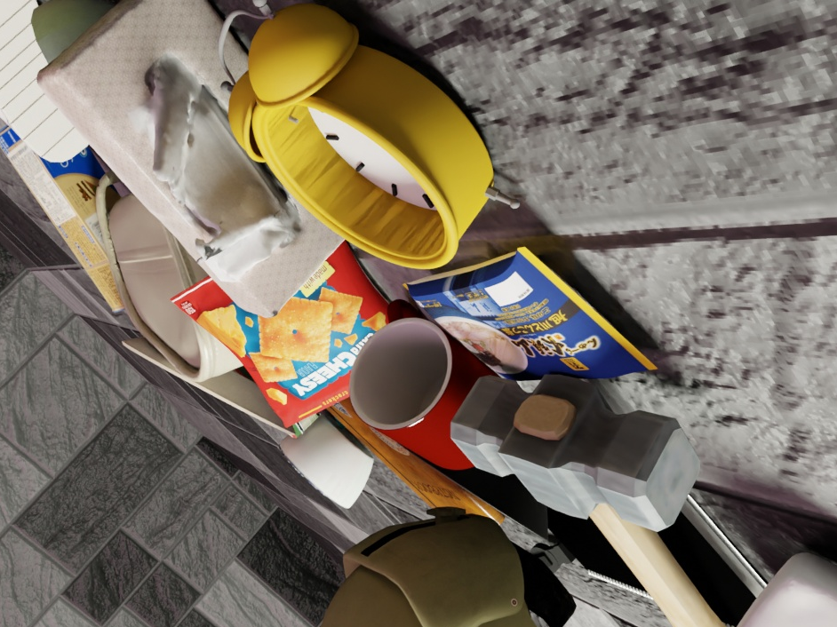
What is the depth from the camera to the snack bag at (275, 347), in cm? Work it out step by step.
Edges: (209, 278), (306, 419)
Actual size across the view ≈ 12.2 cm
Apparent size = sqrt((306 - 209)^2 + (419 - 278)^2) = 171 px
Focal length ≈ 820 px
Distance from the camera = focal length * actual size / apparent size = 820 * 12.2 / 171 = 58.5 cm
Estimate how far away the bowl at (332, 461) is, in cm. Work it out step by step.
Edges: (285, 437), (356, 501)
Actual size across the view ≈ 11.5 cm
Apparent size = sqrt((356 - 285)^2 + (501 - 437)^2) = 96 px
Distance from the camera = focal length * actual size / apparent size = 820 * 11.5 / 96 = 98.2 cm
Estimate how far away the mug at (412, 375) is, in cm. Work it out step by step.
Edges: (349, 391), (473, 465)
Actual size across the view ≈ 9.3 cm
Apparent size = sqrt((473 - 349)^2 + (465 - 391)^2) = 144 px
Distance from the camera = focal length * actual size / apparent size = 820 * 9.3 / 144 = 53.0 cm
